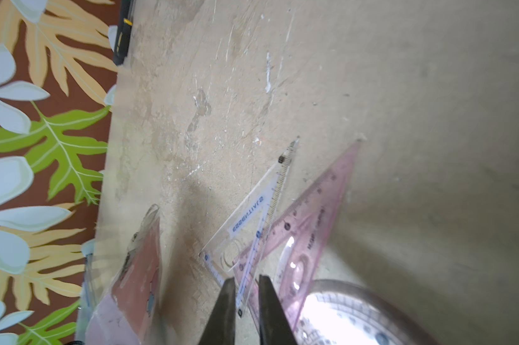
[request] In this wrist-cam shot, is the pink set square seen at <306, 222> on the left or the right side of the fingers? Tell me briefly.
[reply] I'd say right.
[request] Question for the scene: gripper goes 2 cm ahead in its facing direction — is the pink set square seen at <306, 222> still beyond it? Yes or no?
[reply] Yes
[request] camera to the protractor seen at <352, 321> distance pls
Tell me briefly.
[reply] Maybe 10.0 cm.
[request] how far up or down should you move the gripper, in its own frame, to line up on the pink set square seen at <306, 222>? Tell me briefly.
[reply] Around 0.9 cm up, I think.
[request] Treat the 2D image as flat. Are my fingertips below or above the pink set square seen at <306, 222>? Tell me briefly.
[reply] The fingertips appear below the pink set square seen at <306, 222> in the 2D image.
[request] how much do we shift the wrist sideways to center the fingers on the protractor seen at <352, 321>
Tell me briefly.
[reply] Roughly 5.1 cm to the right.
